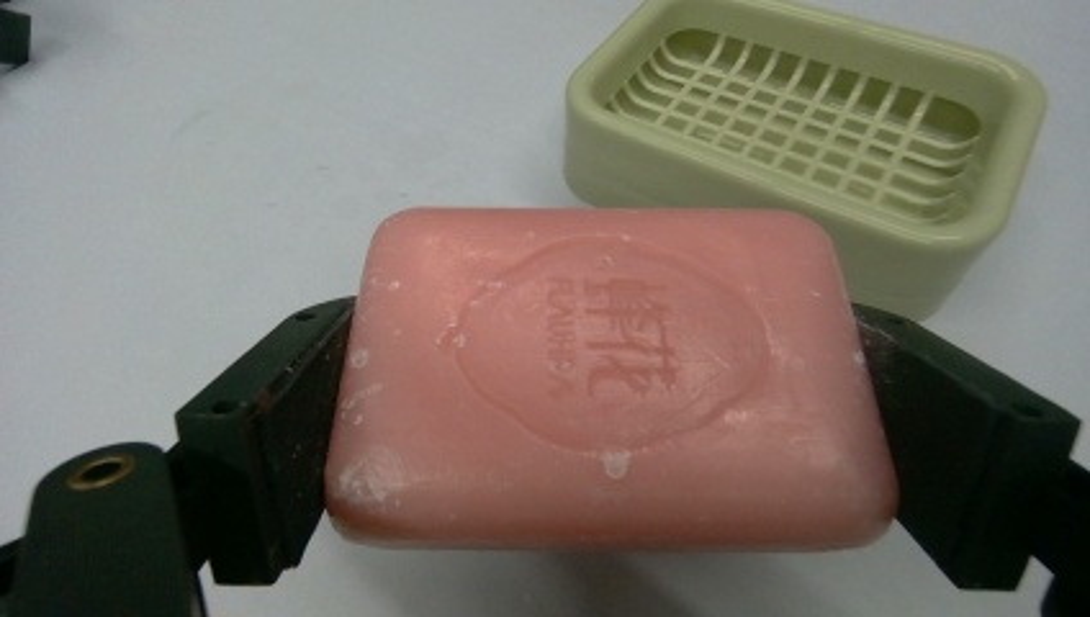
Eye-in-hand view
How long does the soap bar measure from end to end in centimeters? Roughly is fine. Leave out the unit. Answer: 7
Planning a pinch grasp: is the soap bar narrower than the 2.4 cm finger gap? Write 1 for yes and 0 for no. Answer: 0
Which of these is closer to the viewer: the soap bar or the soap dish? Answer: soap bar
